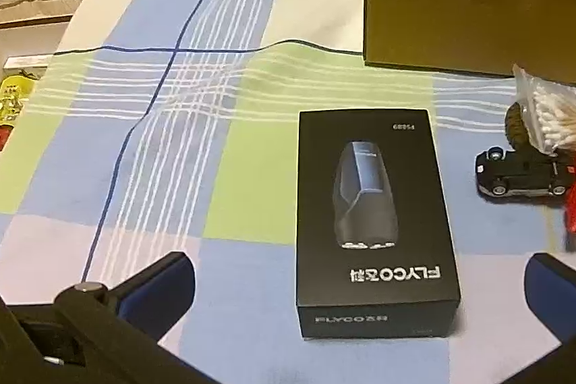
### quick one: does the black product box located at 376,269 move right or left to get to the cardboard box located at 556,5?
Right.

### Is the black product box located at 376,269 wider than 4 centimeters in width?
Yes.

### Considering only the image's vertical axis, to reach the black product box located at 376,269, which way does the cardboard box located at 556,5 need to move?
Down.

